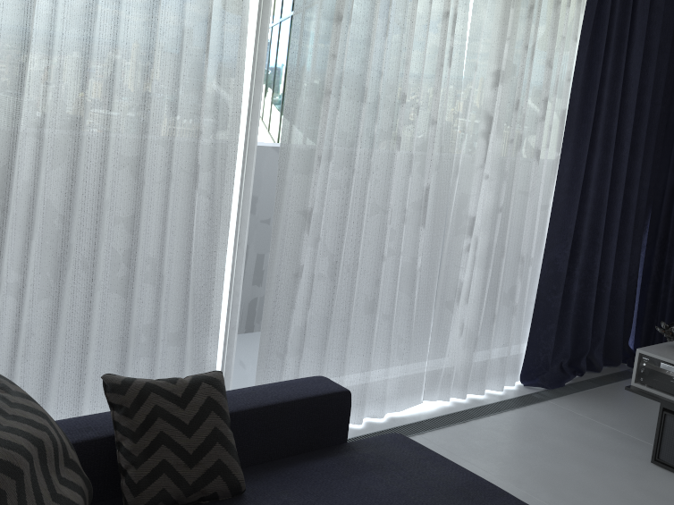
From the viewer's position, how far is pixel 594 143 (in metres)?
4.80

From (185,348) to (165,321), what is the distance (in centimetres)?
13

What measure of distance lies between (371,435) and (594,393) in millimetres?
1724

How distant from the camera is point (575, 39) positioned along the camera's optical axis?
14.6 feet

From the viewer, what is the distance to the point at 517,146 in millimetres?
4348

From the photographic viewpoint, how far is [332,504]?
250 centimetres

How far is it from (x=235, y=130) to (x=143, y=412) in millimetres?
1282

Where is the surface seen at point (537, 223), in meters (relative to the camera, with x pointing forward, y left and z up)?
(4.61, -1.15, 0.17)

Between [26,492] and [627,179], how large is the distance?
172 inches

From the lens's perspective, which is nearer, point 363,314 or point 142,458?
point 142,458

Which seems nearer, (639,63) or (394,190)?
(394,190)

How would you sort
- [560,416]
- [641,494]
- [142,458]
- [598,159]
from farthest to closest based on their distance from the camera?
1. [598,159]
2. [560,416]
3. [641,494]
4. [142,458]

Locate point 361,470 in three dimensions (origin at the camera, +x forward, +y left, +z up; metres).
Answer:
(2.77, -0.08, -0.74)

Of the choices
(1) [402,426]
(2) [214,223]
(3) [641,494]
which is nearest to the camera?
(2) [214,223]

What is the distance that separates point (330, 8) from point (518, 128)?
59.5 inches

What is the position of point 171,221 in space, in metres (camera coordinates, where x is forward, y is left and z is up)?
(3.11, 0.66, 0.12)

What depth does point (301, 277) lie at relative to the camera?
3.46m

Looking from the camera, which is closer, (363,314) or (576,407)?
(363,314)

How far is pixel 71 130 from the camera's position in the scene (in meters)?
2.70

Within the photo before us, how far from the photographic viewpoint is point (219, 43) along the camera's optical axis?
9.89 feet

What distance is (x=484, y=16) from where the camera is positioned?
13.0 feet

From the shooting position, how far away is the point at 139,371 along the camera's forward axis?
316 centimetres

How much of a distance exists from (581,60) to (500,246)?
1182 millimetres
